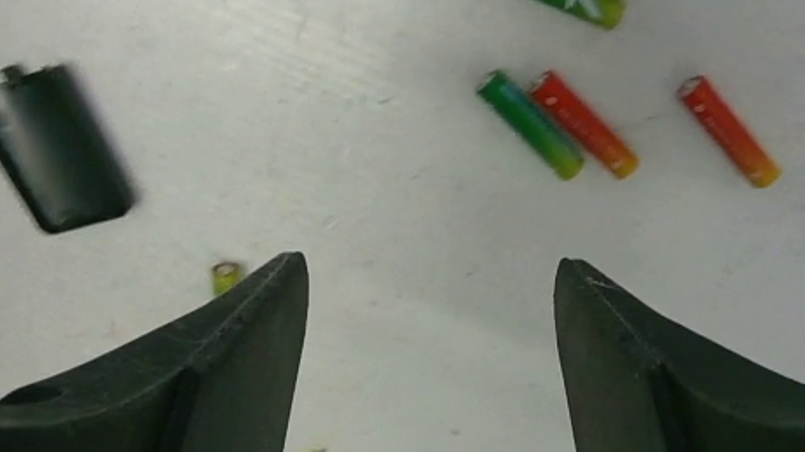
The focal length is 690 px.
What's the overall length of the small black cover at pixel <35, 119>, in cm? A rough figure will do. roughly 6cm
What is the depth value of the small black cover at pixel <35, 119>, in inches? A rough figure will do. roughly 9in
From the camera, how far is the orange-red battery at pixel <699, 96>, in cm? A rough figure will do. roughly 21cm
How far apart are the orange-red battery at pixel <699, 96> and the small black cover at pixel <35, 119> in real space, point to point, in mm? roughly 219mm
